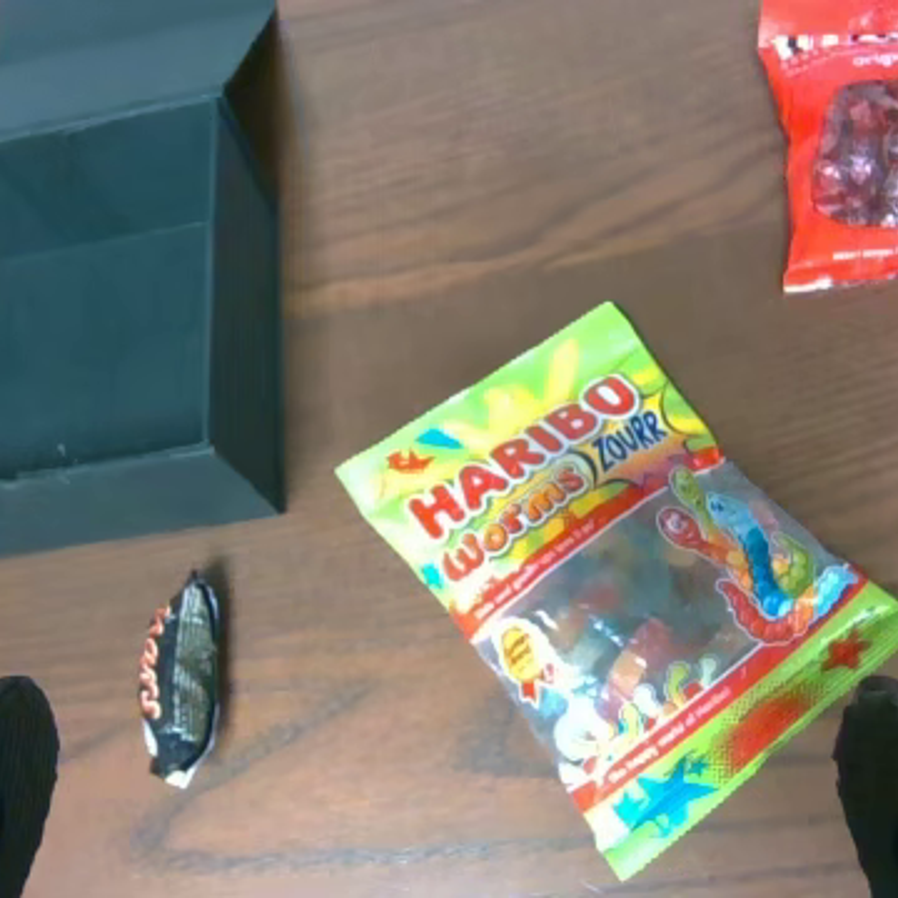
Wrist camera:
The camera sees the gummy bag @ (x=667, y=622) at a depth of 29.3 cm.
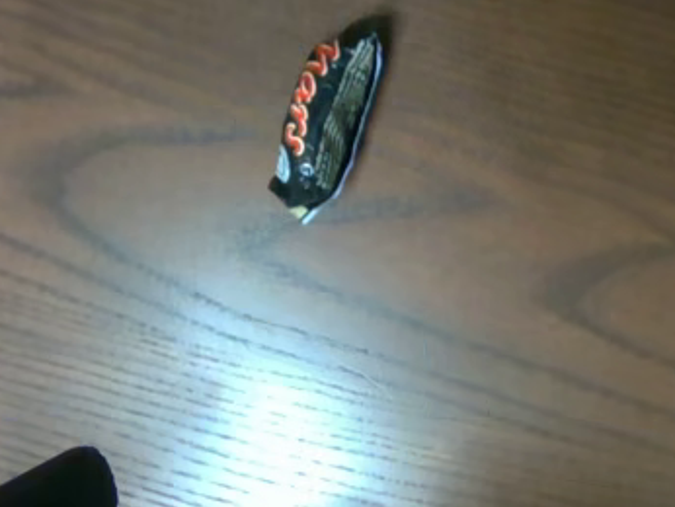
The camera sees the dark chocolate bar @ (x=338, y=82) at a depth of 24.6 cm.
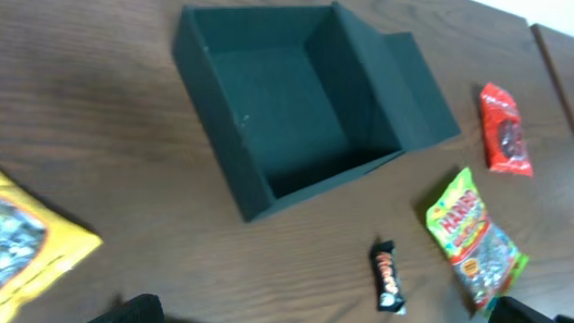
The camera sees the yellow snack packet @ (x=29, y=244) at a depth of 25.3 cm.
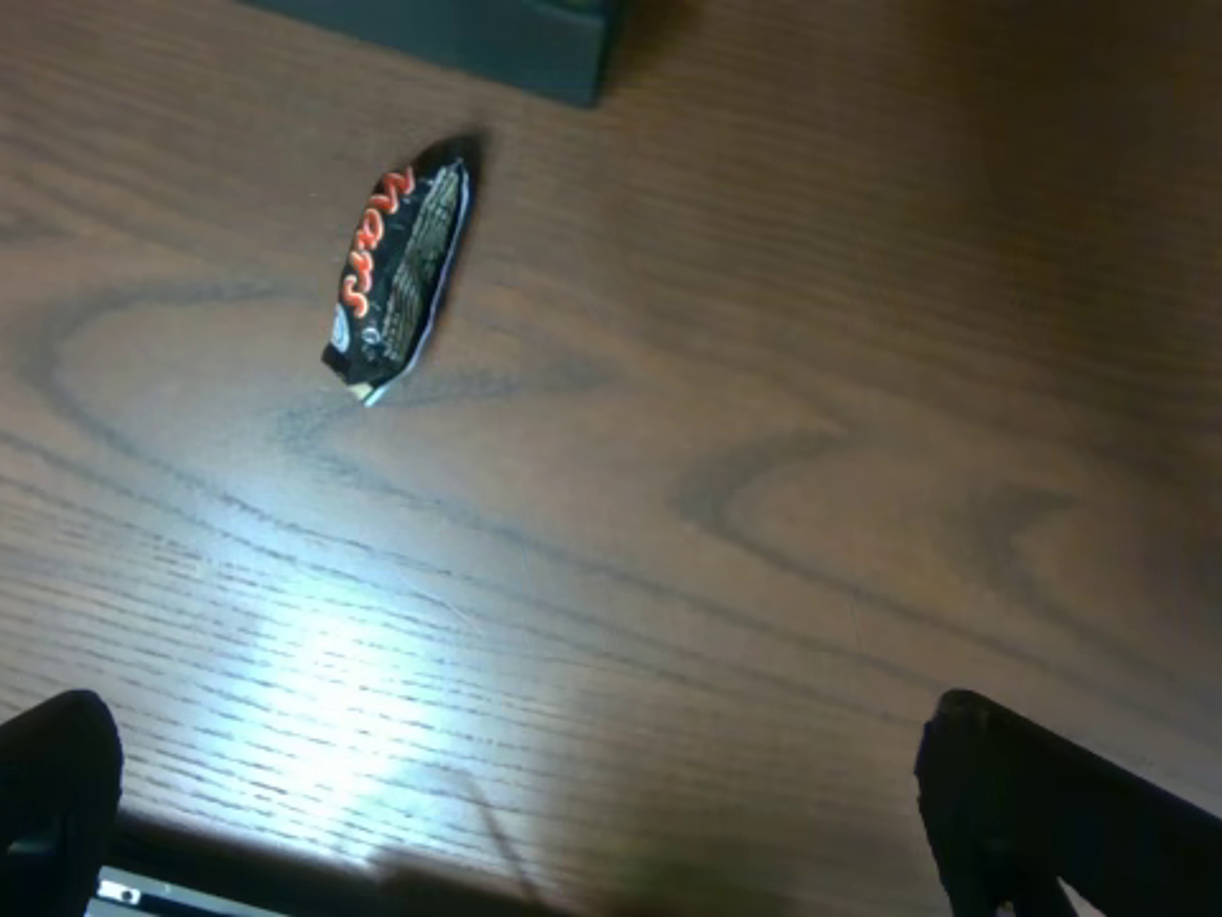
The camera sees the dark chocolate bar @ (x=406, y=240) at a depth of 24.8 cm.
